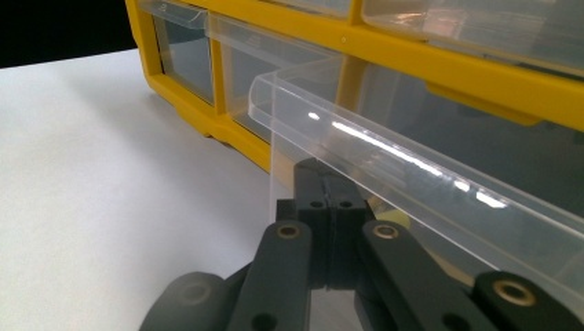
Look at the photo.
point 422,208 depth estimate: 7 centimeters
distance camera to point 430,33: 11 centimeters
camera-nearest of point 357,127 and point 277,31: Point 357,127
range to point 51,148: 24 centimeters
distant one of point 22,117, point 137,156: Point 22,117
